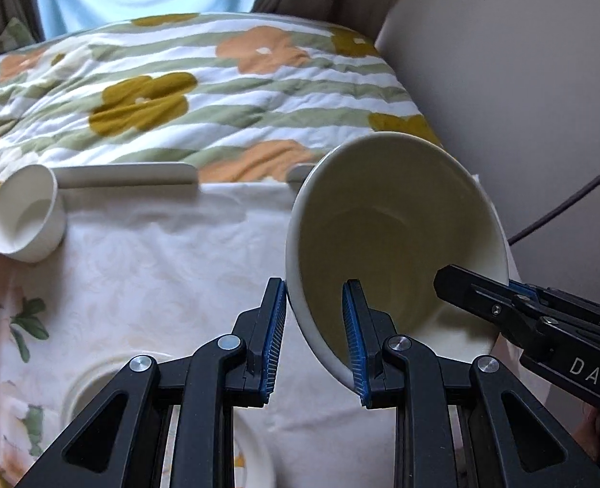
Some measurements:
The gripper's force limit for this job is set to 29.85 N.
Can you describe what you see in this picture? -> A black gripper holds a cream bowl by its rim above a table with a pale floral covering, with a small white cup and a plate on the table and a striped, flowered quilt behind it.
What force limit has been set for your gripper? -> 29.85 N
Estimate depth: the large cream bowl @ [392, 216]. Give it in inches. -> 6.0
I'd like to know the distance between the flowered quilt @ [171, 77] and point [393, 204]. Give it in inches. -> 29.8
What's the distance from my viewpoint to the flowered quilt @ [171, 77]? Give it in inches. -> 25.3
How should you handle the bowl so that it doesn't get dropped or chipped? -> Keep a firm but gentle grip on its rim and lower it slowly onto a flat surface.
The large cream bowl @ [392, 216] is how far from the white floral cloth @ [147, 279]? Give it in inches. -> 9.4
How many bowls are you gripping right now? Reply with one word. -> One
